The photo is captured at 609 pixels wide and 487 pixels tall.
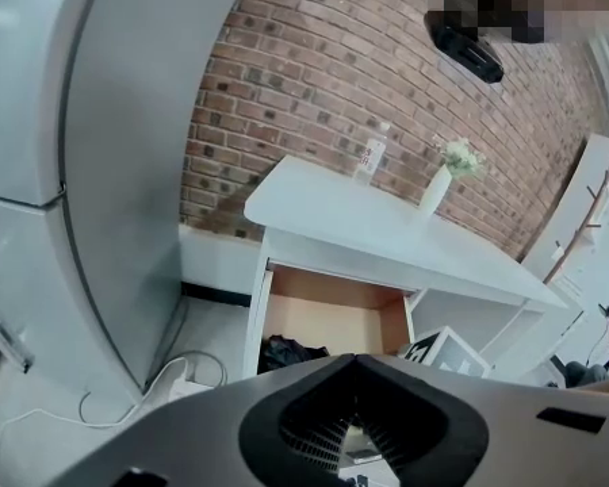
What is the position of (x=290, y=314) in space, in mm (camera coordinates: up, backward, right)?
(-141, -401, -31)

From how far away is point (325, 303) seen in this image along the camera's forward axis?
1.425 feet

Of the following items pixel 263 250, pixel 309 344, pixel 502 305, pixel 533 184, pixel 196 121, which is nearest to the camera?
pixel 263 250

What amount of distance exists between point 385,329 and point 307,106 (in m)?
0.73

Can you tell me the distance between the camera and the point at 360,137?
0.69m

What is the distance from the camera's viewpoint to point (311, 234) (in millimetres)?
226

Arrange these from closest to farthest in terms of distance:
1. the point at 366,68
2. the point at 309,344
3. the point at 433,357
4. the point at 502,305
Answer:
the point at 433,357, the point at 309,344, the point at 502,305, the point at 366,68

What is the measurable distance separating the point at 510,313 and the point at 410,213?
50.8 cm

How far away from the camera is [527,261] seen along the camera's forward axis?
3.116 feet

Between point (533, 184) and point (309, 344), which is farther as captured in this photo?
point (533, 184)

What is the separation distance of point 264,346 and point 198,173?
2.269ft

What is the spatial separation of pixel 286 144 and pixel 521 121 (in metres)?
1.18

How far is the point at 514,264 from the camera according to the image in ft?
1.99

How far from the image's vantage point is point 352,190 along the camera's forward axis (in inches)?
21.24

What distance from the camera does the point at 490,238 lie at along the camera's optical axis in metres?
0.95

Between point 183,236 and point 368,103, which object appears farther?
point 183,236

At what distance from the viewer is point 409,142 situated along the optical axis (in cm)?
70.0

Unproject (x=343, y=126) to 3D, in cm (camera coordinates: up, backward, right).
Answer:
(42.3, -67.7, 12.3)

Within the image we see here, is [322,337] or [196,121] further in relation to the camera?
[196,121]

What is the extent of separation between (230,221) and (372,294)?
65.9 cm

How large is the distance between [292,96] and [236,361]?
0.98m

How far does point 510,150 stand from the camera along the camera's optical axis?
0.68 meters

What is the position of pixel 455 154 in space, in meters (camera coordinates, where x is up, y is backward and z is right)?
(0.329, -0.570, 0.515)
